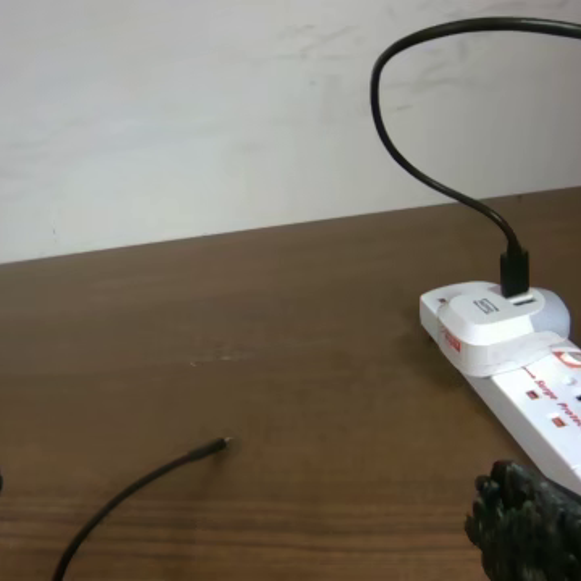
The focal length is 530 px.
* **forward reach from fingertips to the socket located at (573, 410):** 151 mm.
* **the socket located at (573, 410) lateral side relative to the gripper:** Right.
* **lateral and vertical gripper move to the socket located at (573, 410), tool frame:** Right: 175 mm and down: 100 mm.
